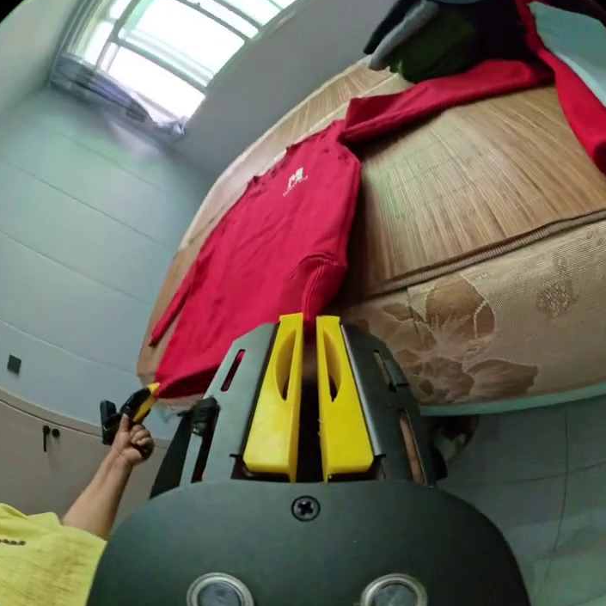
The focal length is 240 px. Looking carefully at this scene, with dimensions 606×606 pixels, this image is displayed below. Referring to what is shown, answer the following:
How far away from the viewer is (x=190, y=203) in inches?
78.13

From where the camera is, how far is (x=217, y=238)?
2.518 ft

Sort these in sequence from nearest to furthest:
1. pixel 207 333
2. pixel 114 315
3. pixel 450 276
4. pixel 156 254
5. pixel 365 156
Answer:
pixel 450 276 → pixel 365 156 → pixel 207 333 → pixel 114 315 → pixel 156 254

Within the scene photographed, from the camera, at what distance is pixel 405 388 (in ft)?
0.248

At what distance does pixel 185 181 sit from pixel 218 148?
17.76 inches

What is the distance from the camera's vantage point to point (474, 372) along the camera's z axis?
17.2 cm

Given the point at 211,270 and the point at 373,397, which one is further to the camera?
the point at 211,270

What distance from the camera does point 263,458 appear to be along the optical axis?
2.28 inches

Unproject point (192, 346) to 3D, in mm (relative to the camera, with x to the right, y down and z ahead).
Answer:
(-251, 94, 506)

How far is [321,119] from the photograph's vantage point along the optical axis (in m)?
0.673

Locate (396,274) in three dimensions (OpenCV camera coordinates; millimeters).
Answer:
(92, -29, 227)

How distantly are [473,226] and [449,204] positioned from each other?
0.147ft

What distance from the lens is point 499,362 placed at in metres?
0.155

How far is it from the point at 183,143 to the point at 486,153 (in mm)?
2596

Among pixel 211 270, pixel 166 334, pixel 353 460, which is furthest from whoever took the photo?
pixel 166 334

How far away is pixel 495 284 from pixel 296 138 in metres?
0.818

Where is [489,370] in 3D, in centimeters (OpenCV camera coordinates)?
(15.9, 5.3, 16.2)

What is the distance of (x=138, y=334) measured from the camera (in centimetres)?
144.8

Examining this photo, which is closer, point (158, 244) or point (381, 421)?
point (381, 421)

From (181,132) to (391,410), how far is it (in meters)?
2.668

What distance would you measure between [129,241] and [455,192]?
197.6 cm

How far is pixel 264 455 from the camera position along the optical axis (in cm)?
5.9

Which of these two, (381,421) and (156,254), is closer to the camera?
(381,421)
